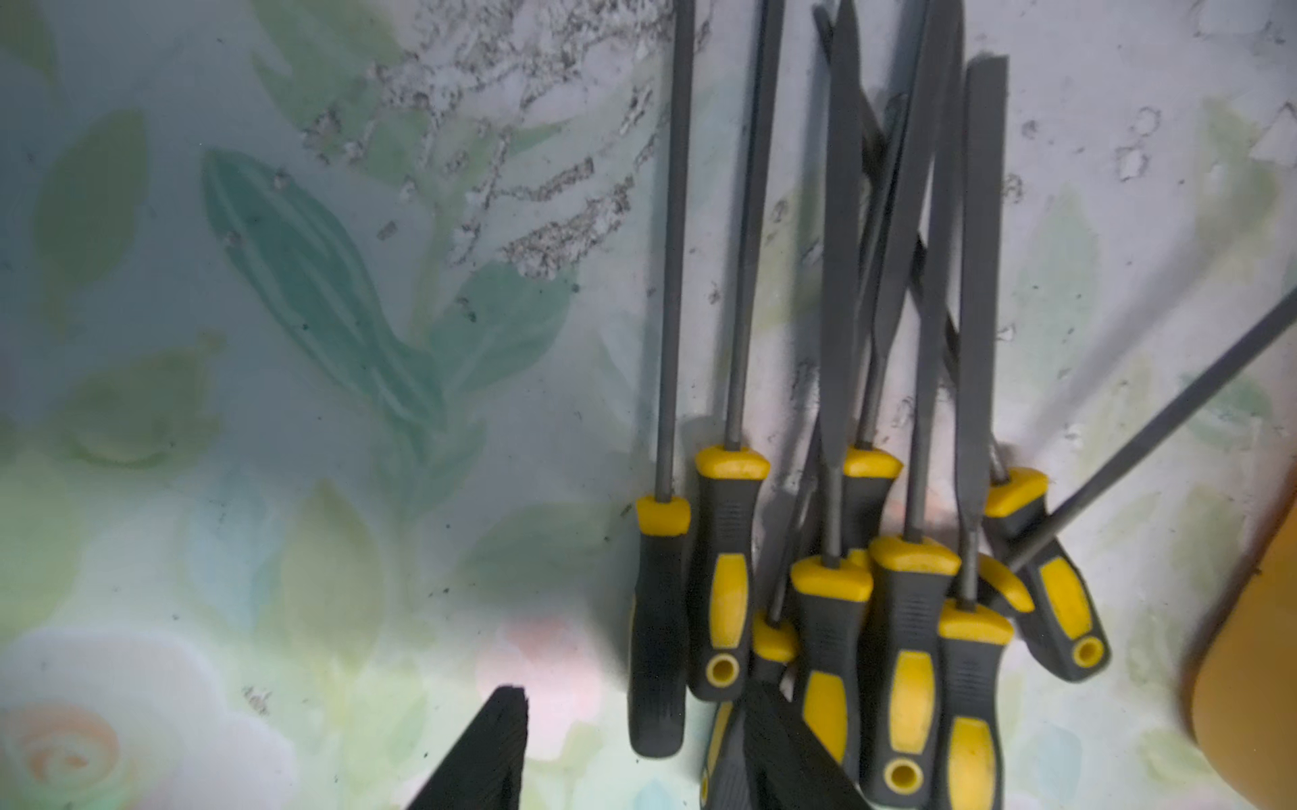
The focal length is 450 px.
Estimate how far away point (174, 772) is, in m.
0.12
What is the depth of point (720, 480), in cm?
10.4
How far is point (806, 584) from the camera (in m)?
0.10
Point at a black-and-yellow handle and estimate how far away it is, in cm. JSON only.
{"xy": [731, 470], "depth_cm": 10.4}
